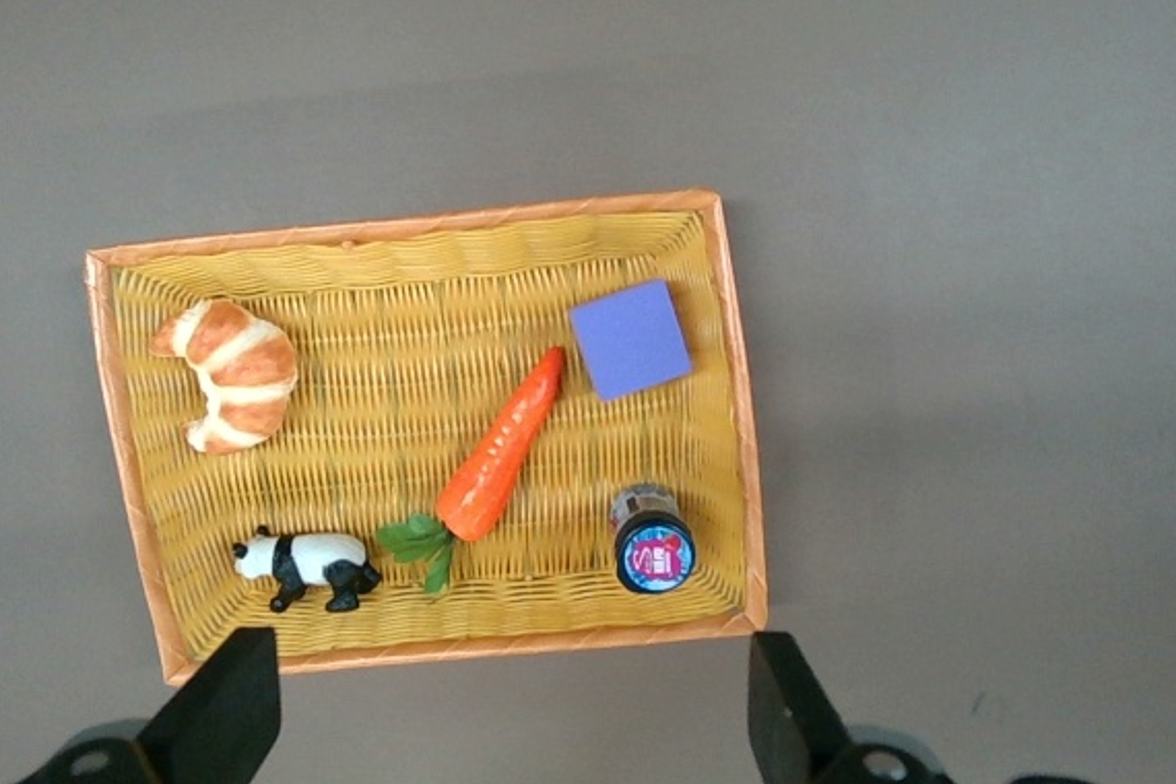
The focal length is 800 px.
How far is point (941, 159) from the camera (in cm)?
54.5
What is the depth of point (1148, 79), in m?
0.54
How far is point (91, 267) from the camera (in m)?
0.49
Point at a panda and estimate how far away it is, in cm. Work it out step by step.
Position in the image: (320, 558)
Endpoints: (238, 569), (376, 569)
Apparent size = 376 - 238 = 138 px
Actual size ~ 9.2 cm
Distance from the camera = focal length * actual size / apparent size = 800 * 9.2 / 138 = 53.3 cm
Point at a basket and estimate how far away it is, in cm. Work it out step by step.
Position in the image: (417, 320)
Endpoints: (118, 470), (750, 408)
Apparent size = sqrt((750 - 118)**2 + (470 - 408)**2) = 635 px
Actual size ~ 39.6 cm
Distance from the camera = focal length * actual size / apparent size = 800 * 39.6 / 635 = 49.9 cm
